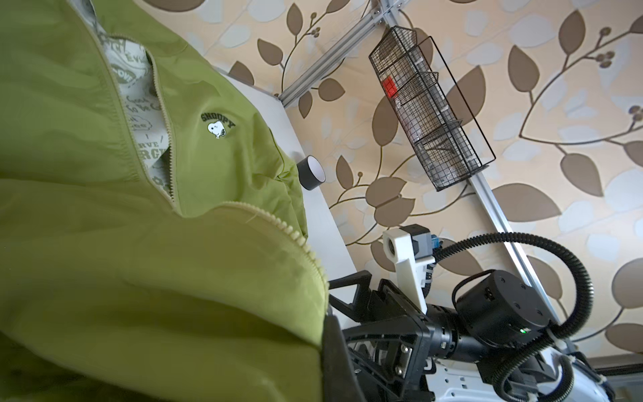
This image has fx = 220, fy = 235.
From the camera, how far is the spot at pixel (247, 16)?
I'd say 49.7 centimetres.
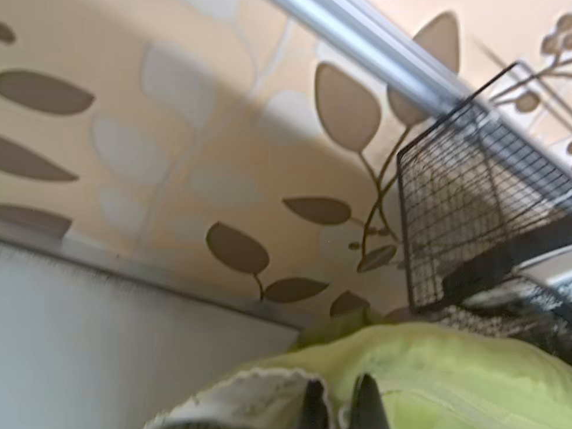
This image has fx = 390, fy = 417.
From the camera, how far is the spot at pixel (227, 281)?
I'd say 60.5 centimetres.
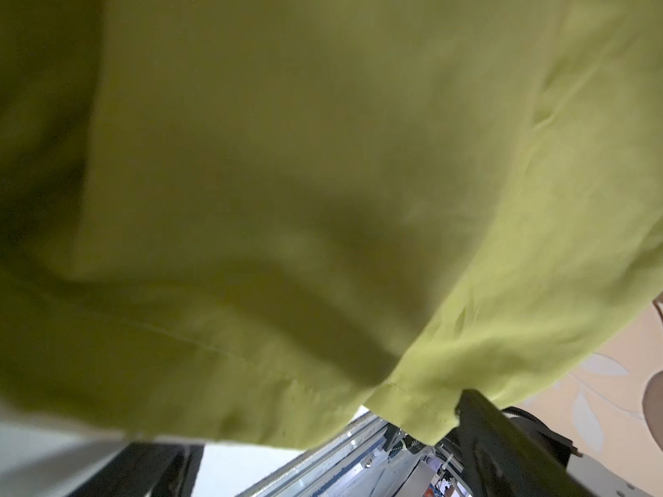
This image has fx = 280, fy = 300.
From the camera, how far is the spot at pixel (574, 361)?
I'd say 15.6 centimetres.
